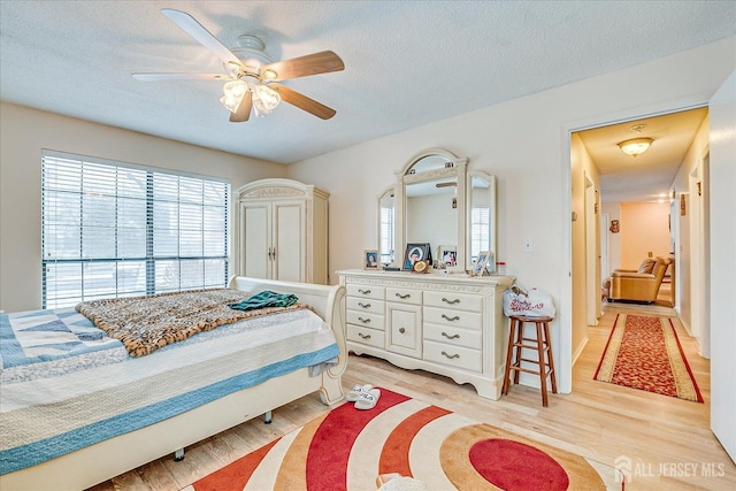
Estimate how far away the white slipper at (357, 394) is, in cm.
255.7
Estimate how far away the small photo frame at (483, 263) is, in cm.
294.7
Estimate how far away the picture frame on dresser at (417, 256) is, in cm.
346.9
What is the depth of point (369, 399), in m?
2.45
